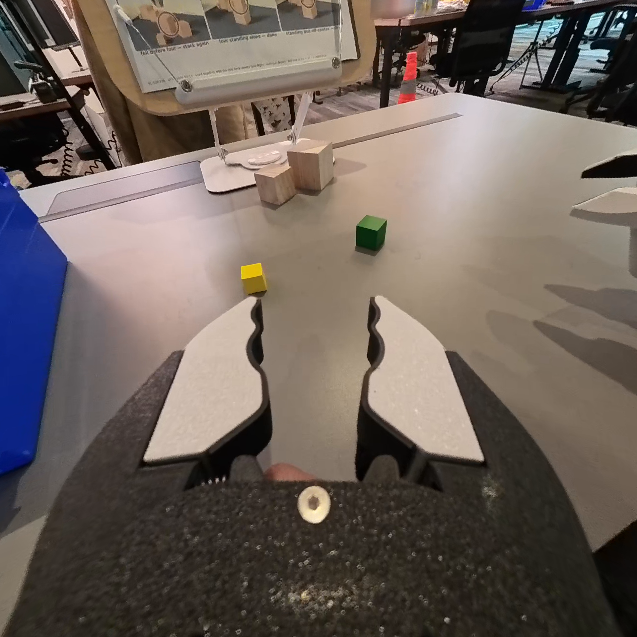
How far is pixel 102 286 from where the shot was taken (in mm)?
296

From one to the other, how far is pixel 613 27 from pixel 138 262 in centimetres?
647.5

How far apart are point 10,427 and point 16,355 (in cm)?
5.6

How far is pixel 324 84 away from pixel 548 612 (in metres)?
0.49

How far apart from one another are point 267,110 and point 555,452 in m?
2.57

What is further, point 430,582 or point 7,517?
point 7,517

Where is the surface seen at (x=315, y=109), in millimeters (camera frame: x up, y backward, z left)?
(2755, -3526, 37)

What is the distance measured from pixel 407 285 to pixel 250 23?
1.211ft

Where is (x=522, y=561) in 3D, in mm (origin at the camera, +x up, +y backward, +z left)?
(-39, -42, -32)

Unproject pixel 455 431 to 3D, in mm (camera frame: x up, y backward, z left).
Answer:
(-28, -66, -34)

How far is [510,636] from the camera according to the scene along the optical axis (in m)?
0.04

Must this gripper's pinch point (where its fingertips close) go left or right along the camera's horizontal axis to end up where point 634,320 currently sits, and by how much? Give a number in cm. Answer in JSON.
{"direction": "right", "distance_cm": 25.1}

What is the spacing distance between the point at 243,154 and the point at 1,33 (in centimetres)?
524.5

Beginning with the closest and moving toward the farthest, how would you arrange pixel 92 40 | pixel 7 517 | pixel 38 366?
pixel 7 517 < pixel 38 366 < pixel 92 40

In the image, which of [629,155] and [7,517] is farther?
[629,155]

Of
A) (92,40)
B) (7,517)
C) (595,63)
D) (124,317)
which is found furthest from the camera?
(595,63)

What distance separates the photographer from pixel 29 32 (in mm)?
1175

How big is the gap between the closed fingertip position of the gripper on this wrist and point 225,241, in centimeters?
24.1

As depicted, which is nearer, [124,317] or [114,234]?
[124,317]

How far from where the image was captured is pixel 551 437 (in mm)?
163

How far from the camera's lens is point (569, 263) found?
0.26 m

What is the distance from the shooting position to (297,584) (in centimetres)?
4.0

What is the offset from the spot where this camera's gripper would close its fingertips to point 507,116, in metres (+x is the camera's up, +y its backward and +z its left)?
(0.406, -0.408, -0.390)

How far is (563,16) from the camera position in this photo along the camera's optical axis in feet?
8.49

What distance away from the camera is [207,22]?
0.31 meters

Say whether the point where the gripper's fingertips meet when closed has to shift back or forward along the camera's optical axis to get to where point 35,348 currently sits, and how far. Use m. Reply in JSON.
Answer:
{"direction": "forward", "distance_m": 0.075}

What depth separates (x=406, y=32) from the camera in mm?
2047
